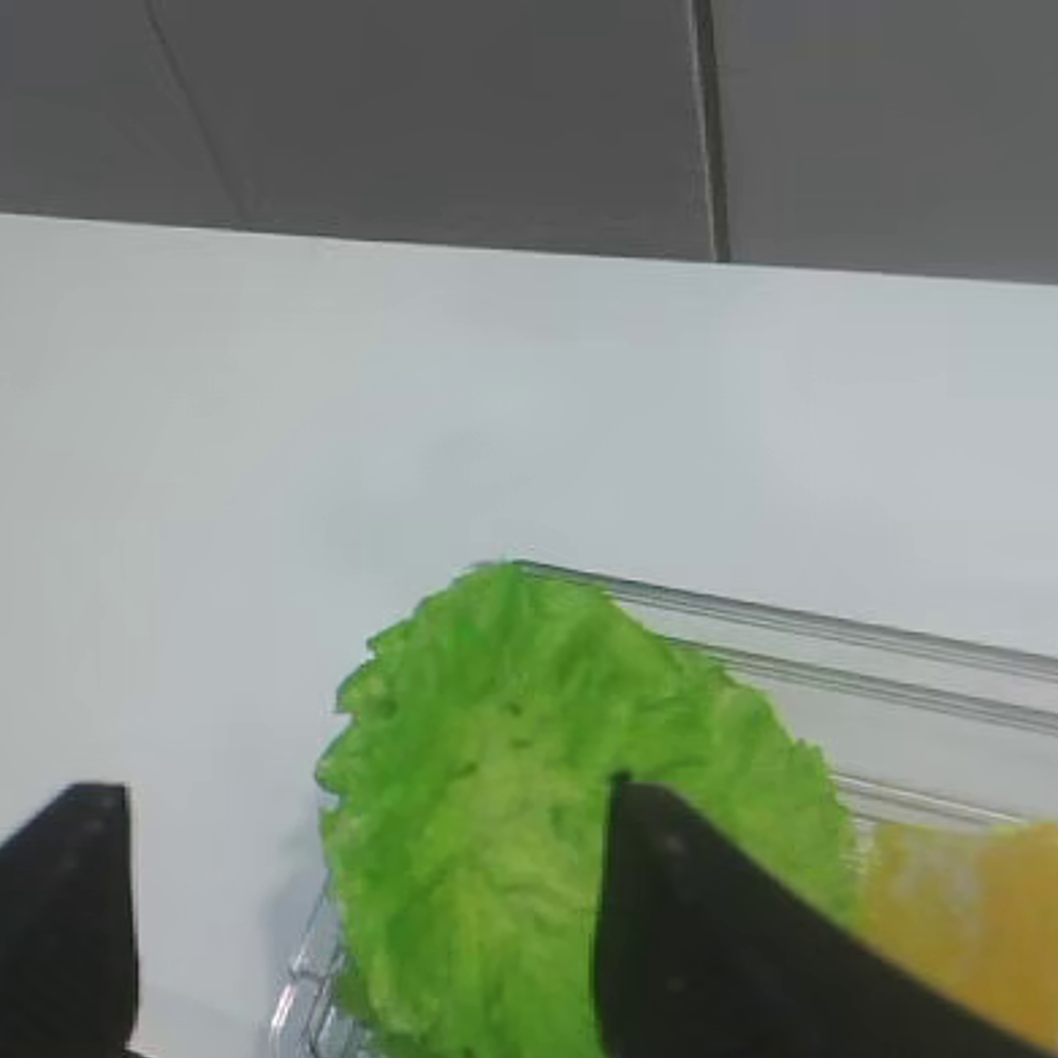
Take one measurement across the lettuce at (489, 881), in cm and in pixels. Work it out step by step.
Real span ~ 12.4 cm
Edges: (344, 1003), (731, 679)
Span in pixels = sqrt((731 - 344)**2 + (1003 - 679)**2) = 505 px
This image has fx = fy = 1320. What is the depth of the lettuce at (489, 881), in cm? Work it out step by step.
Distance from the camera = focal length * real span / span in pixels = 1320 * 12.4 / 505 = 32.4 cm
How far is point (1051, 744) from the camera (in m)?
0.32
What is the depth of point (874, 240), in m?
0.79
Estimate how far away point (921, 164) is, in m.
0.73
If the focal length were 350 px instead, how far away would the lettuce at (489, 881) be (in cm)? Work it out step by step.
Distance from the camera = focal length * real span / span in pixels = 350 * 12.4 / 505 = 8.6 cm
